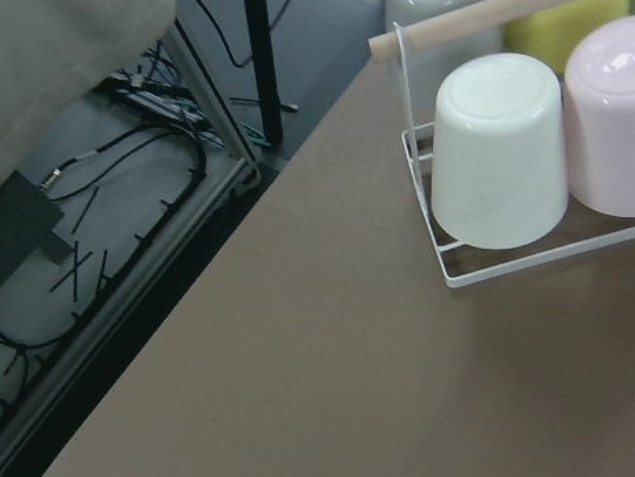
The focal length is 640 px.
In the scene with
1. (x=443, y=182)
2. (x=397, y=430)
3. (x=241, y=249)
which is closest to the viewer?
(x=443, y=182)

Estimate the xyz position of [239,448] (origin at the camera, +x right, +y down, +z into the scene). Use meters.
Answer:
(-0.054, 0.145, 0.432)

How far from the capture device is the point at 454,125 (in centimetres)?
31.7

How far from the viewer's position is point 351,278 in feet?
1.56

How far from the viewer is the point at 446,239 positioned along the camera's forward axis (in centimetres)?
46.7

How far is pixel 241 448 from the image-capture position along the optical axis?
1.418ft

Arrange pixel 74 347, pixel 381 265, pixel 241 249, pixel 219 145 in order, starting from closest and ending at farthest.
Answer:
pixel 381 265 → pixel 241 249 → pixel 74 347 → pixel 219 145

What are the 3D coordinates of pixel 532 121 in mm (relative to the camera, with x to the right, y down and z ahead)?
(99, -54, 304)

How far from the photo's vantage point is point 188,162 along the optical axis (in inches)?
47.96

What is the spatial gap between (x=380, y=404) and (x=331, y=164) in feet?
0.68

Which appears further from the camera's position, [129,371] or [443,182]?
[129,371]

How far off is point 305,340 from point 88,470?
0.614ft

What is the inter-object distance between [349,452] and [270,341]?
0.10 m

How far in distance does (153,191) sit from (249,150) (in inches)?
8.02

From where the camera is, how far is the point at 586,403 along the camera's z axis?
0.39m

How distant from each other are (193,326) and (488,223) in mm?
251

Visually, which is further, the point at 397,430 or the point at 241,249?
the point at 241,249

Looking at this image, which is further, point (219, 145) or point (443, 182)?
point (219, 145)

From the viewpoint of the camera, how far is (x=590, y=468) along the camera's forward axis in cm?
37.0

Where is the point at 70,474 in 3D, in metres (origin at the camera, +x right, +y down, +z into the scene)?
(-0.183, 0.175, 0.457)

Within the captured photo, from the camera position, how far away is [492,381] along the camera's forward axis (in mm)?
409

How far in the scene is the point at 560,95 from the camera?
31.3 centimetres

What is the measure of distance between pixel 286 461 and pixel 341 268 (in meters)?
0.14
